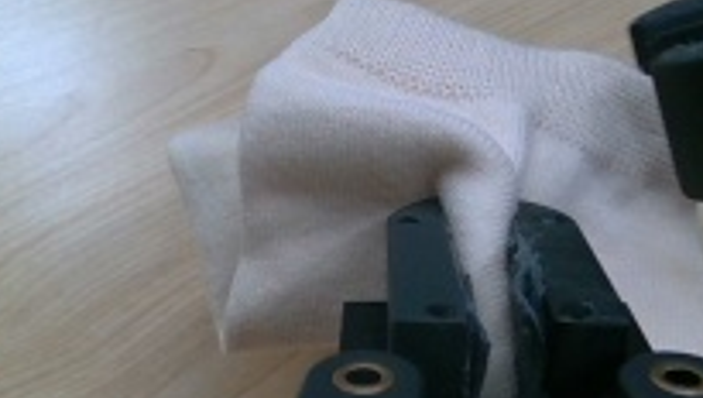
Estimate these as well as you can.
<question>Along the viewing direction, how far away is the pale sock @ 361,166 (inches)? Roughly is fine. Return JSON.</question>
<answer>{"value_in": 4}</answer>
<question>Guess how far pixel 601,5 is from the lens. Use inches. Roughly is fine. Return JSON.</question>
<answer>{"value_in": 11}</answer>
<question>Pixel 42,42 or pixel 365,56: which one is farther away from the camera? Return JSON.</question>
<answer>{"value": "pixel 42,42"}</answer>
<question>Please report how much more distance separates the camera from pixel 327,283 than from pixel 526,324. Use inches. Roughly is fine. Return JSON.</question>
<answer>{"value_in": 1}</answer>
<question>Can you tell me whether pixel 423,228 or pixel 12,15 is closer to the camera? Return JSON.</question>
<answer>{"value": "pixel 423,228"}</answer>
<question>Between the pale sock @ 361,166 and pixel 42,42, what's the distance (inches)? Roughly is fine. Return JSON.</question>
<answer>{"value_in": 7}</answer>
